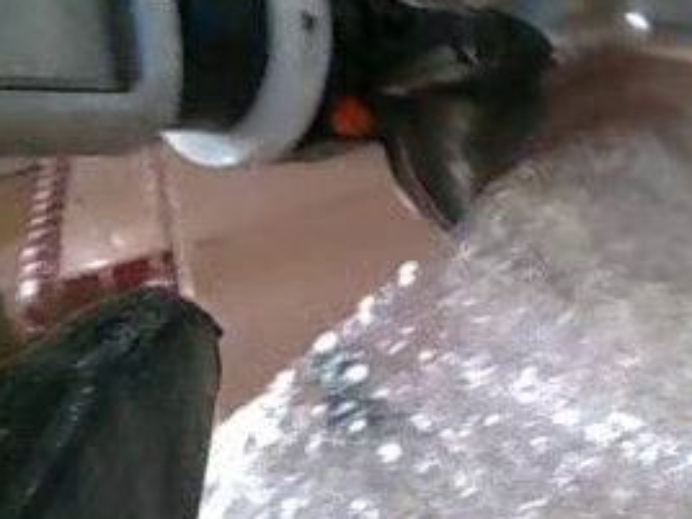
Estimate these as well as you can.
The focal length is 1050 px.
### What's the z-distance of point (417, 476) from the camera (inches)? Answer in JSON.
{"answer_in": 8.2}

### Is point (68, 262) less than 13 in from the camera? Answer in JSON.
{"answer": false}

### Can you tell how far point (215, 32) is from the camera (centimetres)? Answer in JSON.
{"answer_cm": 23.5}

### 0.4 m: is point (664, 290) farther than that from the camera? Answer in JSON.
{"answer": false}

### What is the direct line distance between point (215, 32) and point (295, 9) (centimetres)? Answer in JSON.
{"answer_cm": 2.0}

